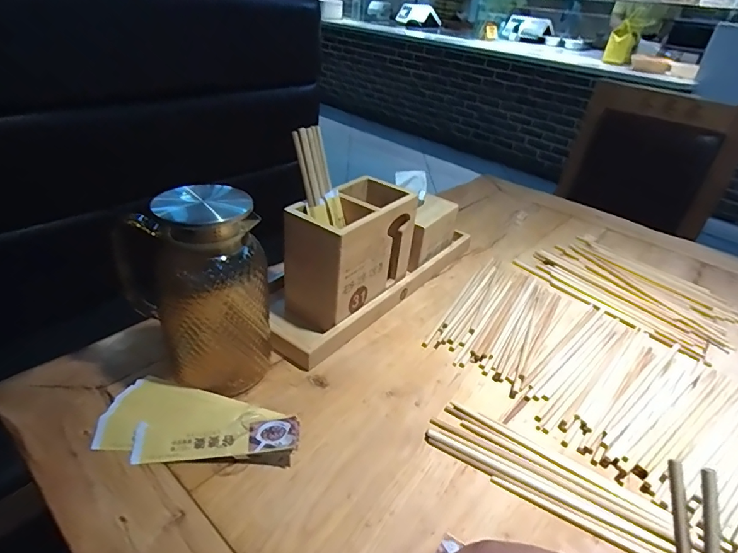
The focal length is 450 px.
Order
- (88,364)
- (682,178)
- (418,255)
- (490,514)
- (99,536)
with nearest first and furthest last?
(99,536), (490,514), (88,364), (418,255), (682,178)

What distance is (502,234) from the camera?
88.6 centimetres

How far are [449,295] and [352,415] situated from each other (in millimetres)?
289

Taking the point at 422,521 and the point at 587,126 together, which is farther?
the point at 587,126

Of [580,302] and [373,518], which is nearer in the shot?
[373,518]

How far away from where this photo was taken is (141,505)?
37.9 cm

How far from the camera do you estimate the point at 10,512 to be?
2.085 ft

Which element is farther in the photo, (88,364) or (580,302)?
(580,302)

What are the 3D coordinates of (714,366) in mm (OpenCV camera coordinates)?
(459, 120, 608)

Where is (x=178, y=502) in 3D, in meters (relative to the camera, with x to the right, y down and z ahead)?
(-0.164, 0.195, 0.385)

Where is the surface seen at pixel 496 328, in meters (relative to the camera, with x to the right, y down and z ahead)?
(0.175, 0.071, 0.621)

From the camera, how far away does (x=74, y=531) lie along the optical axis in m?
0.36

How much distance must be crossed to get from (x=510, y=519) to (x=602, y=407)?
19.1 cm

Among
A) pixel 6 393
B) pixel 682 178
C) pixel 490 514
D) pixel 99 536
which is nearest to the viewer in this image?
pixel 99 536

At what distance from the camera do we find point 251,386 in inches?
19.62

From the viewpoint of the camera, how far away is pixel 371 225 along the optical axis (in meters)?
0.54

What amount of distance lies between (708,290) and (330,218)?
2.199 ft

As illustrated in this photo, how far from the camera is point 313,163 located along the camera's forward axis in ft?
1.81

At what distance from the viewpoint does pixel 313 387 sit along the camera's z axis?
512 millimetres

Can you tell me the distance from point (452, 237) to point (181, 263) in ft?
1.57

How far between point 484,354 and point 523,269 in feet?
0.83

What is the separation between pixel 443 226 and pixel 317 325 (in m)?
0.29

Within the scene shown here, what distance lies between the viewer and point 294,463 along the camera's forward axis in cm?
42.7
